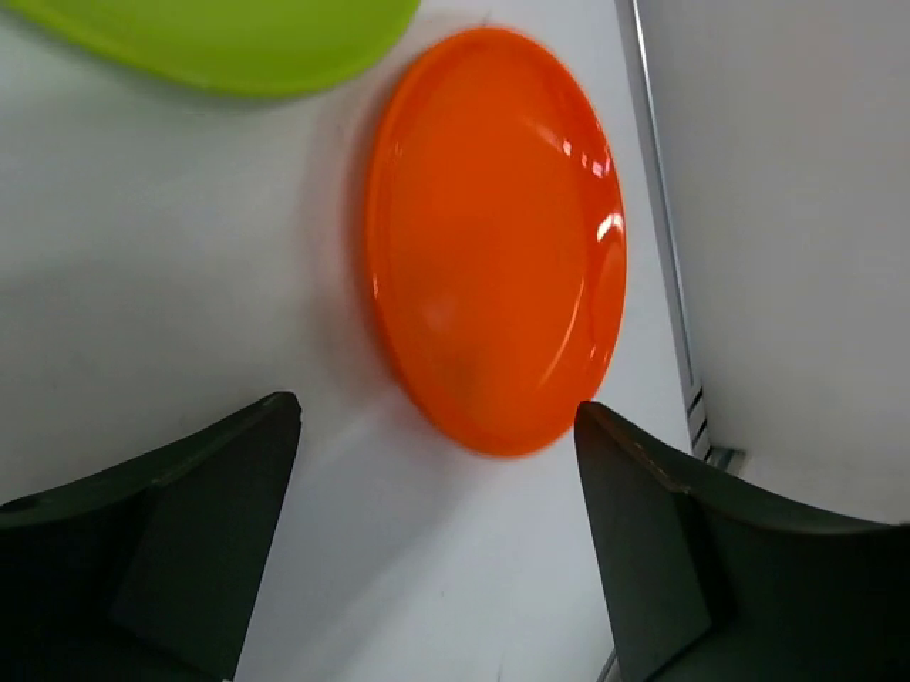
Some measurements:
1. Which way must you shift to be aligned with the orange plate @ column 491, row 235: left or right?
Right.
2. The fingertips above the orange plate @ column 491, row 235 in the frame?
No.
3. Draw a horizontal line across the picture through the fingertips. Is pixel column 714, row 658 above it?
No.
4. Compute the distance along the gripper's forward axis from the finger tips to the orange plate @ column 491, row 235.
Approx. 8.2 cm.
